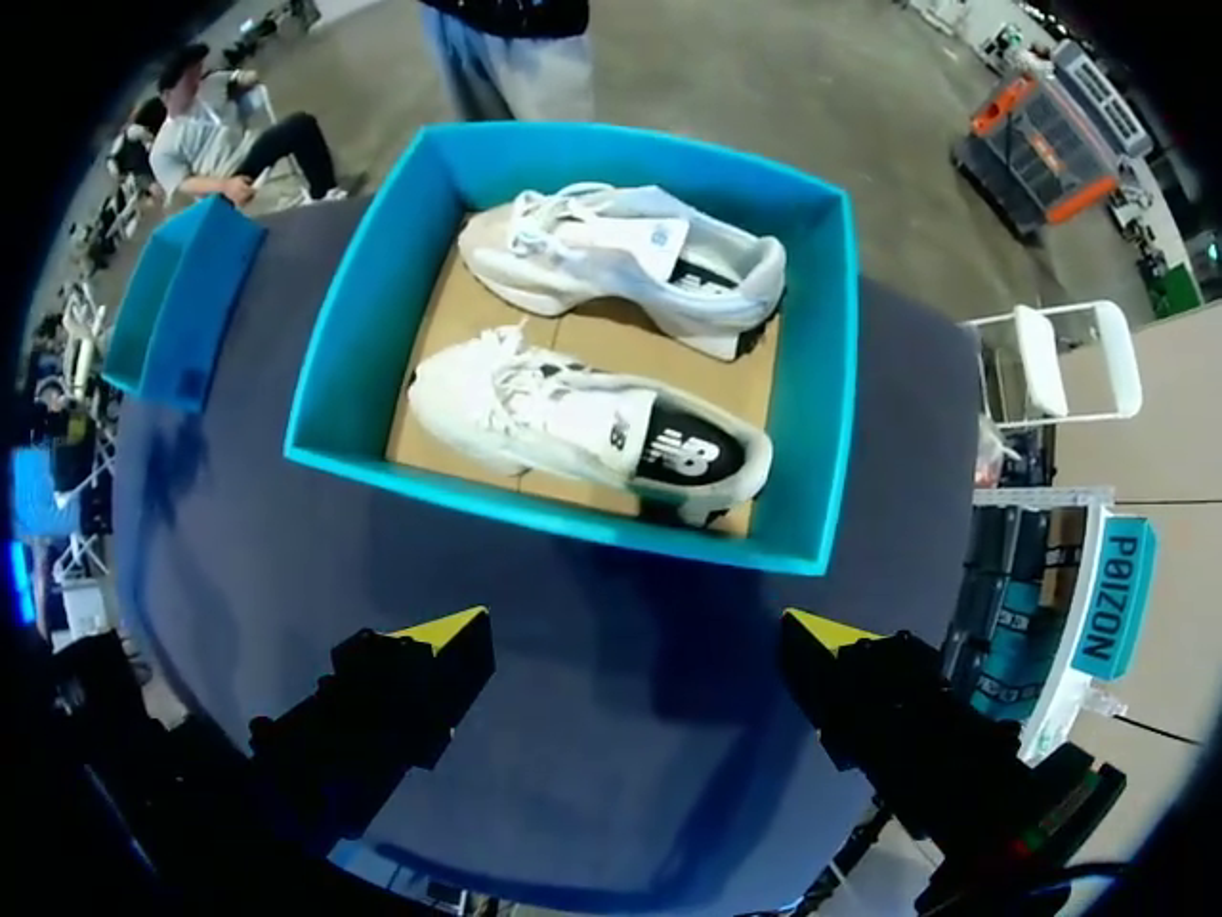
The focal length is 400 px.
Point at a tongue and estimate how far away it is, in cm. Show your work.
Pixel: (600, 421)
Edges: (551, 413), (645, 436)
Size in the image = sqrt((645 - 551)**2 + (436 - 413)**2) = 97 px
Real size ~ 6.3 cm
Depth = focal length * real size / size in the image = 400 * 6.3 / 97 = 26.0 cm
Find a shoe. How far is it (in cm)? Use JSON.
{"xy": [562, 249], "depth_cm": 26.1}
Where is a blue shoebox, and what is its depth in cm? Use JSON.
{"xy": [455, 170], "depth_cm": 27.8}
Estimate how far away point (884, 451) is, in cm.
37.5
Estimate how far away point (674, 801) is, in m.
0.341
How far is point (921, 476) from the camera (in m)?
0.377
